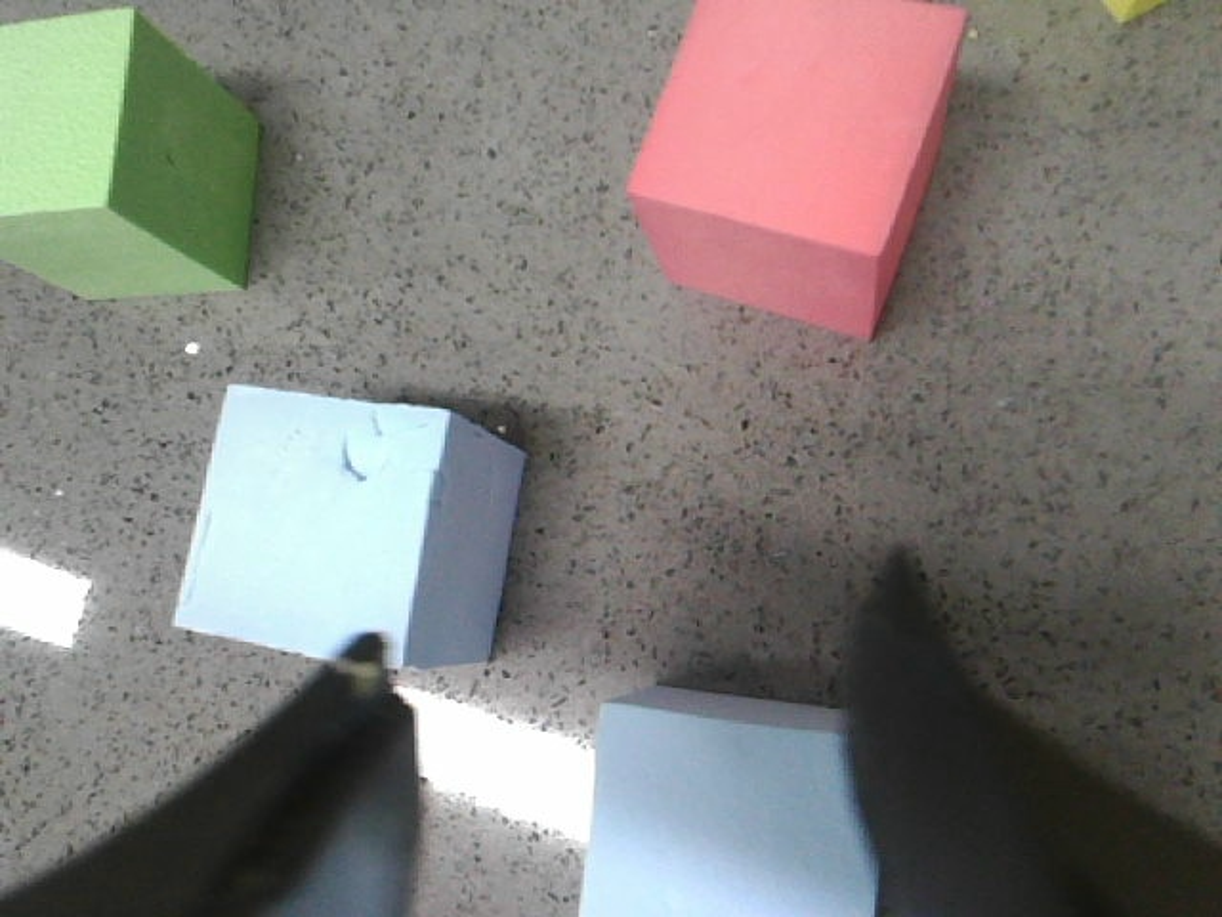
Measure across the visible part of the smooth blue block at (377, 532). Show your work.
Actual size ≈ 8.0 cm
Endpoints: (203, 502), (506, 555)
Size in pixels = sqrt((506 - 203)^2 + (555 - 502)^2) = 308 px
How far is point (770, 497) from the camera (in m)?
0.258
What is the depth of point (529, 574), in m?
0.269
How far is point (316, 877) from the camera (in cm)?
8.5
